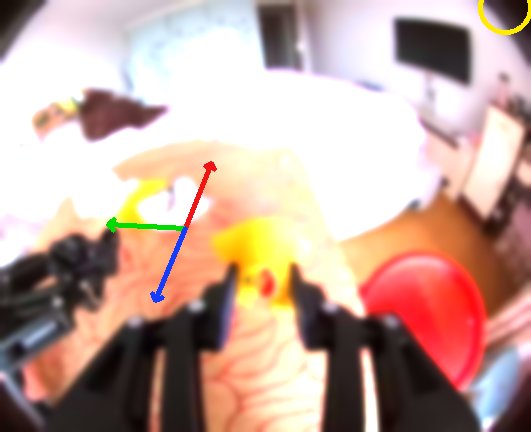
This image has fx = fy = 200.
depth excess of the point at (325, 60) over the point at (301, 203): 243 cm.
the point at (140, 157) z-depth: 45 cm.
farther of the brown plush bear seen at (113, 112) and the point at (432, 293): The brown plush bear seen at (113, 112).
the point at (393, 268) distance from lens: 22 cm.
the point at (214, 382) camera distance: 12 cm.
